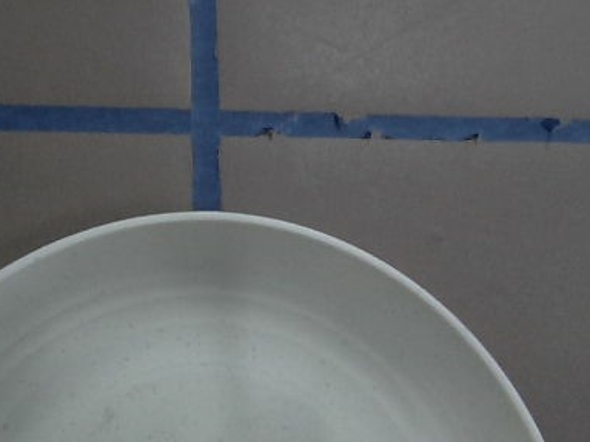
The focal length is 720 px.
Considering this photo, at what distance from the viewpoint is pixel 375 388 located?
223 millimetres

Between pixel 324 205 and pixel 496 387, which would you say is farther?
pixel 324 205

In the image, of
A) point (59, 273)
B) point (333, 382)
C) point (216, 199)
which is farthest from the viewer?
point (216, 199)

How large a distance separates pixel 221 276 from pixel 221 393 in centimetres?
3.5

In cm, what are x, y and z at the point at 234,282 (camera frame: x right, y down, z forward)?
(-1.9, 1.9, 22.0)

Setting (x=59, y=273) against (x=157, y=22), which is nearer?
(x=59, y=273)

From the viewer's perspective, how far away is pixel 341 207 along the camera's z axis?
25.0 centimetres

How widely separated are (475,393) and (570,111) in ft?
0.41

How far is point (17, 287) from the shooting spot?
0.20 m

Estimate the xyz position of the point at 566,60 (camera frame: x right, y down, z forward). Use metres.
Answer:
(0.106, -0.063, 0.288)

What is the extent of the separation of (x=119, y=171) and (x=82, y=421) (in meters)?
0.08

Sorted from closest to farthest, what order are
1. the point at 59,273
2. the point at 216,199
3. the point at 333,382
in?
1. the point at 59,273
2. the point at 333,382
3. the point at 216,199

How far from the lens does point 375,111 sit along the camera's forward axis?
26.5 cm

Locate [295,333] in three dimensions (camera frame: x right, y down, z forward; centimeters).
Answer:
(0.0, 3.5, 22.4)

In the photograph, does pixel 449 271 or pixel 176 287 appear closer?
pixel 176 287

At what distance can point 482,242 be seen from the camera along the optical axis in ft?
0.83

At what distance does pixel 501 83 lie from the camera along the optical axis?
279 mm

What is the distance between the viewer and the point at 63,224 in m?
0.23

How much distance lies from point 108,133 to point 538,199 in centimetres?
15.5

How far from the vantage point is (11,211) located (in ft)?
0.75

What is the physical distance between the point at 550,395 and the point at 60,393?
0.16 m

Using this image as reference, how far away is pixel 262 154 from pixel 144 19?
0.07m

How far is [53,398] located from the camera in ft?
0.67
